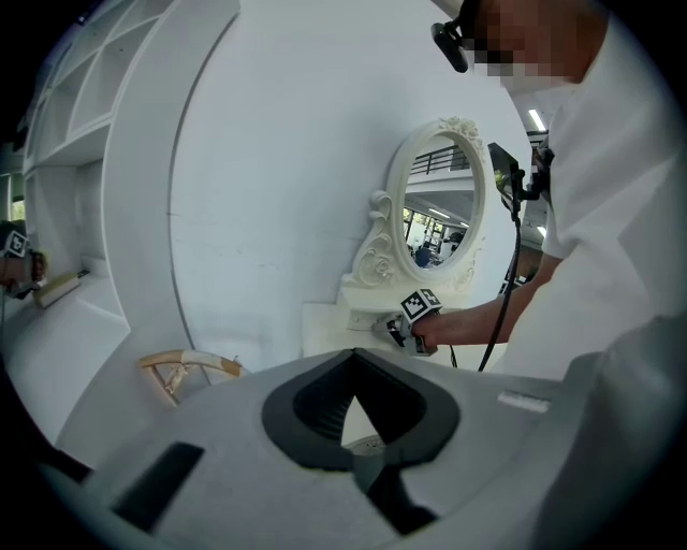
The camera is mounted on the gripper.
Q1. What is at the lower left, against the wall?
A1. A curved, light wooden chair back

Q2. From the viewpoint of this shot, is the curved white wall located at (267, 182) under 0.81 m away?
A2. Yes

Q3. Camera-to-spot at (325, 157) range?
A3. The range from the camera to the spot at (325, 157) is 0.450 m.

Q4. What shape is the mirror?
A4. Oval

Q5. Could you estimate how far the spot at (258, 341) is from the camera?
A5. Along the camera's viewing axis, the spot at (258, 341) is 0.651 m out.

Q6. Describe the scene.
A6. A fisheye view shows a white room with empty shelving on the left and an ornate white vanity with a mirror near the center right. A person in a white top stands on the right, holding a device with a black-and-white marker on it. Black gripper jaws are in the foreground.

